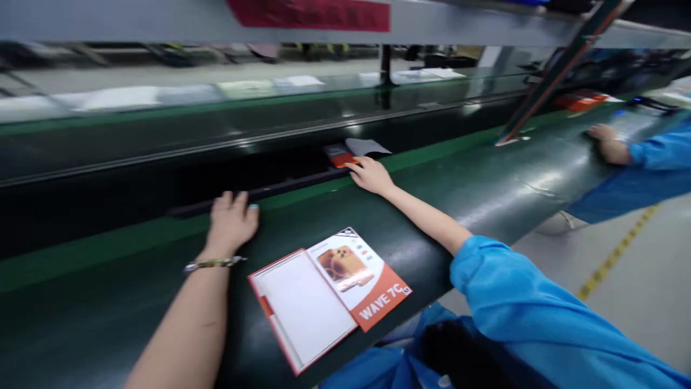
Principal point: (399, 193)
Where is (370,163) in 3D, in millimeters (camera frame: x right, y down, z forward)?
(-76, -105, 450)

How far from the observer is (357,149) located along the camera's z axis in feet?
1.844

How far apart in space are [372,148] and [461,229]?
1.447 ft

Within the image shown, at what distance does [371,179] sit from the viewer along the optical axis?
43.3 centimetres

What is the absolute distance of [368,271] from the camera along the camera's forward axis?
0.281 metres

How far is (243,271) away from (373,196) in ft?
1.067

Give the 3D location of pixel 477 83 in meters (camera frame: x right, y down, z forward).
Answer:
(1.834, -3.395, 3.925)

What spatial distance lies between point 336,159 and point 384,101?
2.948 feet

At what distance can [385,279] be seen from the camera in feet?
0.911

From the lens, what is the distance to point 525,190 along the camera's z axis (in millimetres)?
513

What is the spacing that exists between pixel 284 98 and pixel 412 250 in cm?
125.9

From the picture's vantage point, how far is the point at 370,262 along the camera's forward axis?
0.957ft

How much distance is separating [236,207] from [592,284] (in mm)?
1771

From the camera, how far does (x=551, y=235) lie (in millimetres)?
1305

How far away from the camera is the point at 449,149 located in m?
0.620

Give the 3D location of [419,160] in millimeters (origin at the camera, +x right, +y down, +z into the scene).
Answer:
(68, -145, 562)

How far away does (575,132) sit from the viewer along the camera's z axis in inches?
32.27
